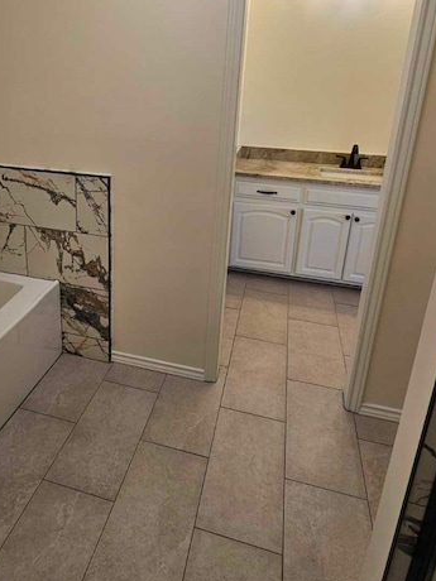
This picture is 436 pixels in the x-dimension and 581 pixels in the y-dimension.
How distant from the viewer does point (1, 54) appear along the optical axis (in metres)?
1.77

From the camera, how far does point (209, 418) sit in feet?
7.37

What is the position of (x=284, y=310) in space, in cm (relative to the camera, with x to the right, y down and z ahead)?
(44, 9, 318)

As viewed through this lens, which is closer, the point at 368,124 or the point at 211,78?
the point at 211,78

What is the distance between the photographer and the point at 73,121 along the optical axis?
6.22ft

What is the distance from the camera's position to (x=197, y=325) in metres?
2.33

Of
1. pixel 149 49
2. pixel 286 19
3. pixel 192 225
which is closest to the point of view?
pixel 149 49

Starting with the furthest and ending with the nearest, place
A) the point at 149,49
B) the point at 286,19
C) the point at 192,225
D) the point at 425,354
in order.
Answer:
the point at 286,19
the point at 192,225
the point at 149,49
the point at 425,354

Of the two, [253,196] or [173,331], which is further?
[253,196]

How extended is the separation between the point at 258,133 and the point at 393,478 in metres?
2.87

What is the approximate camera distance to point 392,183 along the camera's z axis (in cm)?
188

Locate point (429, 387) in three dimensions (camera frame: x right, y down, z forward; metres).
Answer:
(0.46, 0.20, 1.13)

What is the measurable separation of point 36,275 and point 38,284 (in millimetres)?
95

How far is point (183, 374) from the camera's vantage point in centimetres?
248

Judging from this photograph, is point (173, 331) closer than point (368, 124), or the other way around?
point (173, 331)

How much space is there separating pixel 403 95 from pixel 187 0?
0.97 metres

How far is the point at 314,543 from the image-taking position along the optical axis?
5.98ft

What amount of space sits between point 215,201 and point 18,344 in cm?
118

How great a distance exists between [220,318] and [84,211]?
906mm

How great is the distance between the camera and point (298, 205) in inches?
124

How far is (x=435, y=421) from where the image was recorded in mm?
1120

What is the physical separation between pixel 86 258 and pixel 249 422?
116 centimetres

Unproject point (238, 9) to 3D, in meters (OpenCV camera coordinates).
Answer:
(0.09, -1.16, 1.59)
